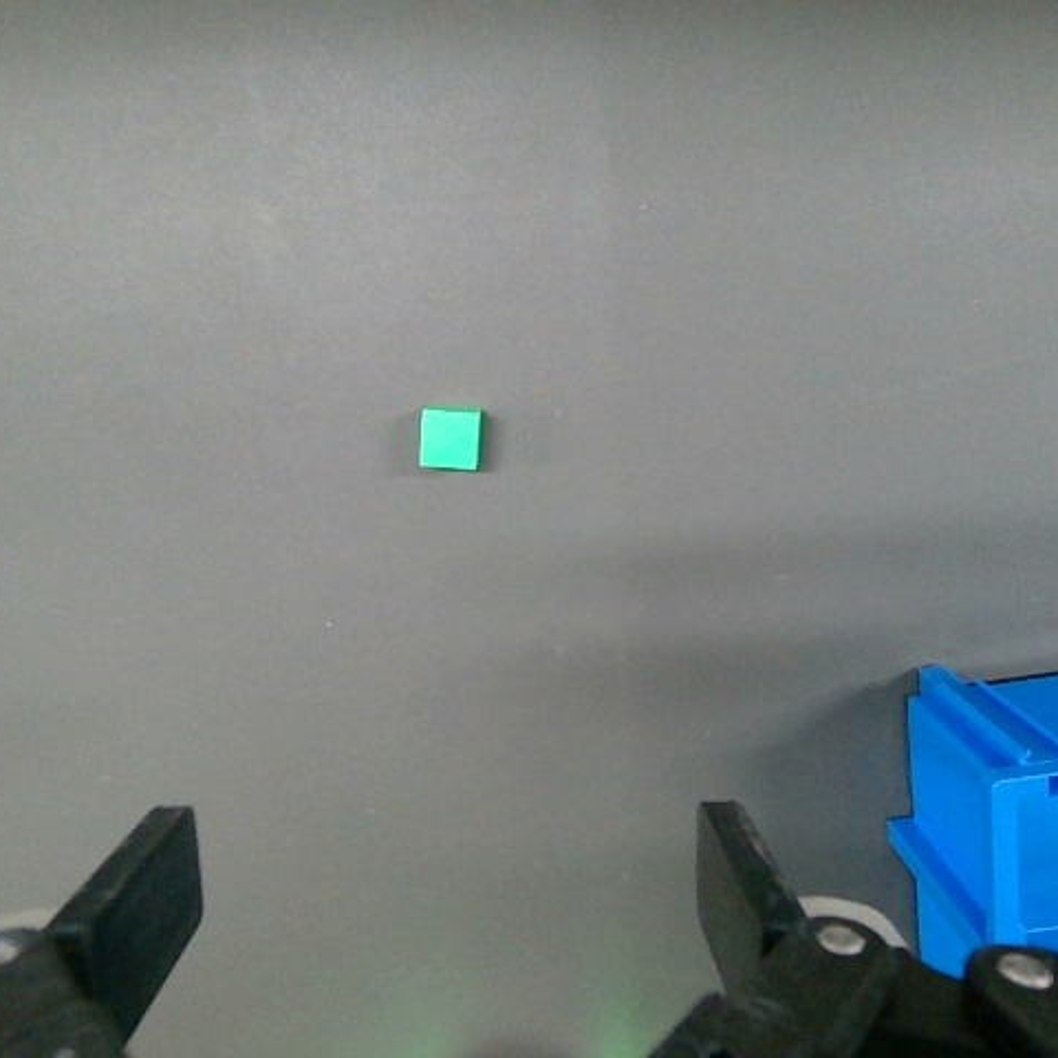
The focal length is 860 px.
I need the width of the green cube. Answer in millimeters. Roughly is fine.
roughly 40mm
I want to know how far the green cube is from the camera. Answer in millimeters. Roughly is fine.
529mm, roughly.
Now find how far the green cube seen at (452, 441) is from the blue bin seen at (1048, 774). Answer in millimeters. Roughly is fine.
I get 376mm.
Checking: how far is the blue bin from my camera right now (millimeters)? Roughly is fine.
It's roughly 445mm from the lens.
